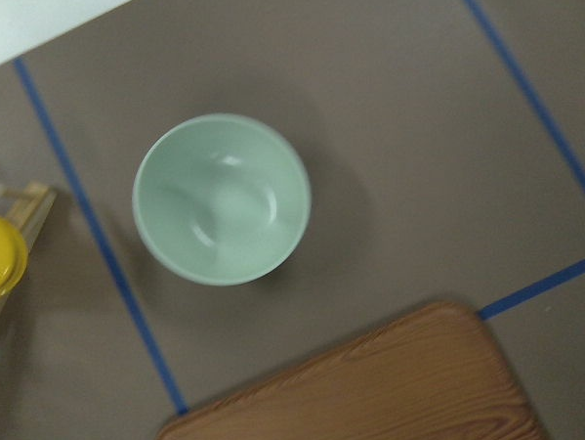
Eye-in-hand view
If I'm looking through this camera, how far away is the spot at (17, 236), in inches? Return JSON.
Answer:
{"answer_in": 12.9}
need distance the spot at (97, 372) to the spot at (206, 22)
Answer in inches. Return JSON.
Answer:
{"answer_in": 12.9}
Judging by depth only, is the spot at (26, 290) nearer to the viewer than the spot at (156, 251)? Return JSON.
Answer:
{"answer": false}
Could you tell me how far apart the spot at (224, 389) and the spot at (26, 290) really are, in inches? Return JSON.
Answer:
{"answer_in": 7.8}
